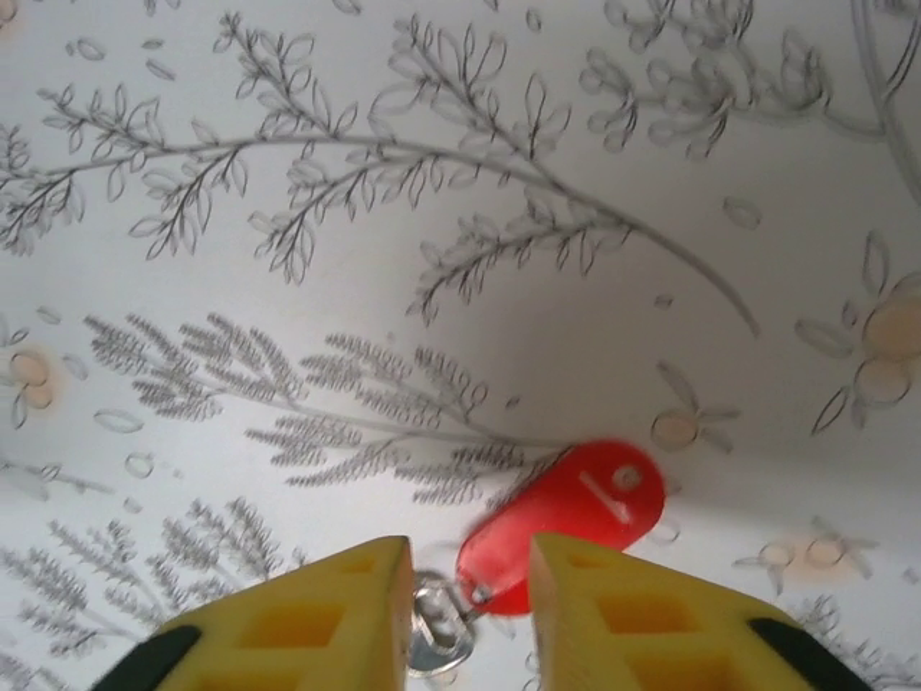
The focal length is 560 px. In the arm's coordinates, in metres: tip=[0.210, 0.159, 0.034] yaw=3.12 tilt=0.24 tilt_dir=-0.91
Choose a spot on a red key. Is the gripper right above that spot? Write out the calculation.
Red key: pixel (602, 495)
Spot straight below the gripper: (488, 484)
Gap right in the image ≈ 0.023 m
Gap up in the image ≈ 0.000 m
Image right, in the arm's axes = (cos(yaw), sin(yaw)) = (cos(3.12), sin(3.12)) = (-1.000, 0.022)
Image up, in the arm's axes = (-sin(yaw), cos(yaw)) = (-0.022, -1.000)
Move = gap right × image right + gap up × image up = 0.023 × (-1.000, 0.022) + 0.000 × (-0.022, -1.000) = (-0.023, 0.001) m
New position = tip + move = (0.210, 0.159) + (-0.023, 0.001) = (0.187, 0.160) m
Length of the move = √((-0.023)² + 0.001²) = 0.023 m
Lined up (within 0.02 m)? 0.023 ≥ 0.02, so no
